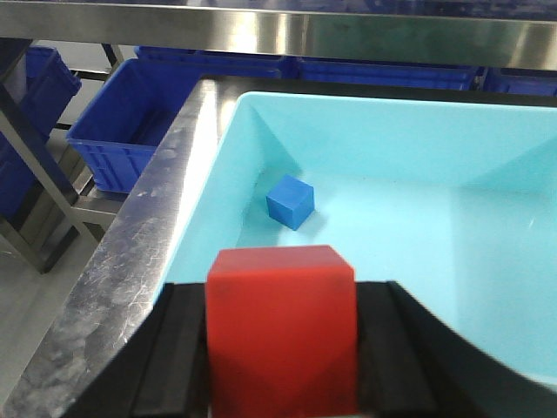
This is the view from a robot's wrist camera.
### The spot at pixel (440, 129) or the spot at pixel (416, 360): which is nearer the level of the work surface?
The spot at pixel (440, 129)

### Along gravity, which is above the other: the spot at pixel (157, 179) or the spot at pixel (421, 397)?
The spot at pixel (421, 397)

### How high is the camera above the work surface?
13.7 in

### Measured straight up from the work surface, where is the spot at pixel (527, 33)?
3.5 in

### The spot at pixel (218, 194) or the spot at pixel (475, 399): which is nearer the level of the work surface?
The spot at pixel (218, 194)

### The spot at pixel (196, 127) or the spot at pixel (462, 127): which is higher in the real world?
The spot at pixel (462, 127)

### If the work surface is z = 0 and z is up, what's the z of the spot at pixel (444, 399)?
10.7 in

